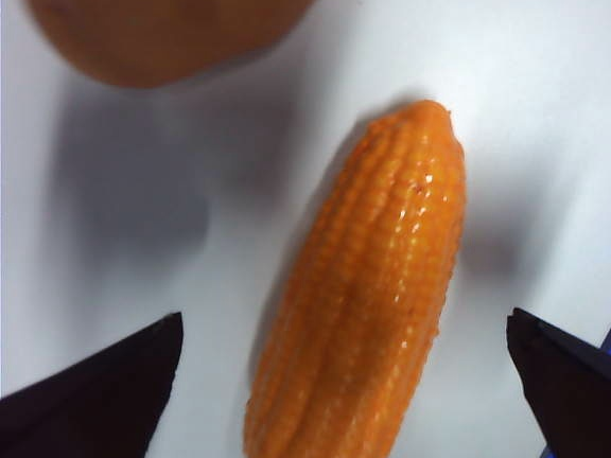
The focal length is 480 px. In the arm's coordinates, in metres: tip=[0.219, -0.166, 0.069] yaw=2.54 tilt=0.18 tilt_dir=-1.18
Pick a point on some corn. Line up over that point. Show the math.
Corn: at (362, 302)
Spot straight below the gripper: (352, 310)
Gap right in the picture: about 0.003 m
Gap up in the picture: about 0.002 m
Picture right, in the arm's axes = (cos(yaw), sin(yaw)) = (cos(2.54), sin(2.54)) = (-0.824, 0.566)
Picture up, in the arm's axes = (-sin(yaw), cos(yaw)) = (-0.566, -0.824)
Move = gap right * picture right + gap up * picture up = 0.003 * (-0.824, 0.566) + 0.002 * (-0.566, -0.824) = (-0.004, 0.000) m
Goal = tip + move = (0.219, -0.166) + (-0.004, 0.000) = (0.215, -0.166) m
Length of the move = sqrt((-0.004)^2 + 0.000^2) = 0.004 m
Lined up already (within 0.02 m)? 0.004 < 0.02, so yes
